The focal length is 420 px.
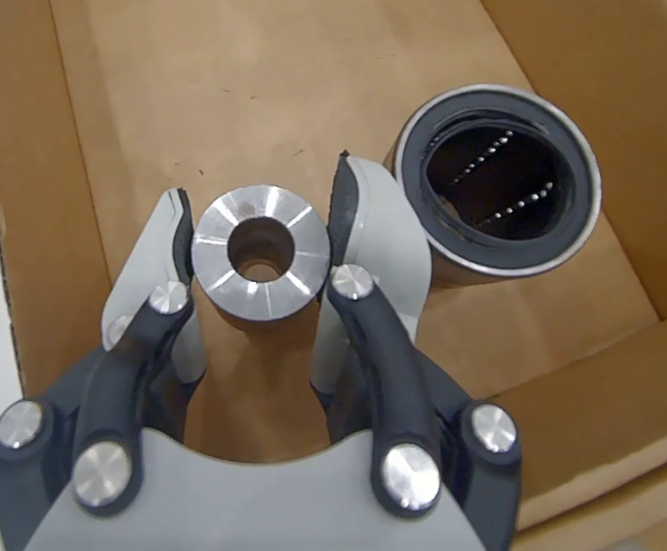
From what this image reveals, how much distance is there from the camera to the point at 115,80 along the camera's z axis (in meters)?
0.170

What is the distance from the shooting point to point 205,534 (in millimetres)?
58

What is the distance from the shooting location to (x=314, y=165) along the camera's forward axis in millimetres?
174

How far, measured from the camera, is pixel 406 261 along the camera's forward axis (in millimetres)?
99

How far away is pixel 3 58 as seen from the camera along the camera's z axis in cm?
11.9

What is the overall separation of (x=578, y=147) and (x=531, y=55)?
9.5 centimetres

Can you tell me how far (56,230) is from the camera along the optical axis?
0.131m

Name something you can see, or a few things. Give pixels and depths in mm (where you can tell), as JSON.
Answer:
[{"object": "silver metal bushing", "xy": [261, 256]}, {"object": "black-lined bearing", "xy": [496, 184], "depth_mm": 131}]

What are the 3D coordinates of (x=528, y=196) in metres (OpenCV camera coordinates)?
(0.055, -0.022, 0.121)

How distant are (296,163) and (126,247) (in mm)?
81

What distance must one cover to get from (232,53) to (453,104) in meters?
0.120

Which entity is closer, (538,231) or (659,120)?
(538,231)

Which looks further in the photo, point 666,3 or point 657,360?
point 657,360

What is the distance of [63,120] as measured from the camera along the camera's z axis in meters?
0.155

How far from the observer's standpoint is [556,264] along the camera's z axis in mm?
105

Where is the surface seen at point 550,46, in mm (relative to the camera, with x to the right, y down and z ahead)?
(90, -92, 163)

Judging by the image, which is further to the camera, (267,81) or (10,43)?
(267,81)
